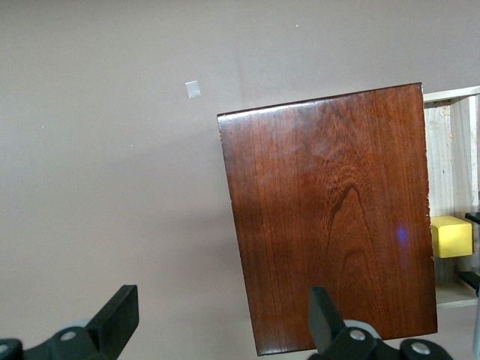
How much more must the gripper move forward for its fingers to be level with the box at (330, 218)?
Roughly 21.6 centimetres.
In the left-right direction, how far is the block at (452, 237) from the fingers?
31.6 centimetres right.
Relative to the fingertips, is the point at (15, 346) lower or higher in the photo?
Lower.
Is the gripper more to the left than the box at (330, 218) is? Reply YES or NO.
YES.
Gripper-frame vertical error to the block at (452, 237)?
3.9 centimetres down.
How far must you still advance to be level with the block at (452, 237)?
Roughly 25.3 centimetres.
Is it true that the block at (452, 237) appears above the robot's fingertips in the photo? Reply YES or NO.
YES.
